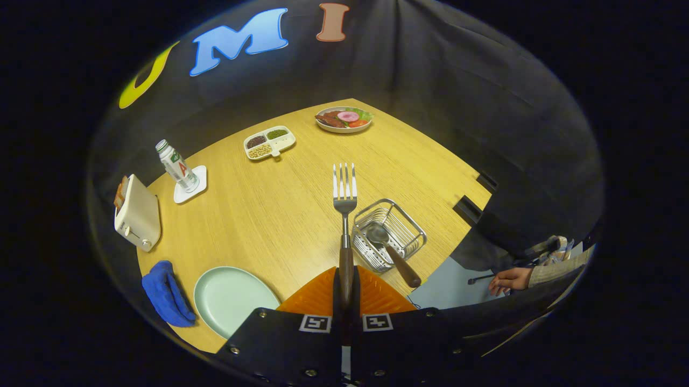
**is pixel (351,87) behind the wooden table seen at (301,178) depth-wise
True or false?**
true

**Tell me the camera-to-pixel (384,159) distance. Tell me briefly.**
About 461 millimetres from the camera.

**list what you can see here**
A fork, a wire basket with a dark-handled utensil, a round plate, a blue cloth, a white toaster, a white bottle, a divided dish, a plate of food, a wooden table, wall letters and a person's hand.

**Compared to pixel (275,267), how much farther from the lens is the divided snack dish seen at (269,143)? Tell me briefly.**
I'd say 218 millimetres.

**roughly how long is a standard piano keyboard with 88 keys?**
About 1.2 meters, or around 4 feet.

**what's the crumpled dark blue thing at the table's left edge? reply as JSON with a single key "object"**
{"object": "cloth"}

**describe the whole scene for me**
A gripper with orange fingers is holding a fork upright over a light wooden table set with food, dishes and a few kitchen items. Dark curtains surround the table, with big colorful letters hanging on them at the back. Someone's hand and sleeve show at the right edge.

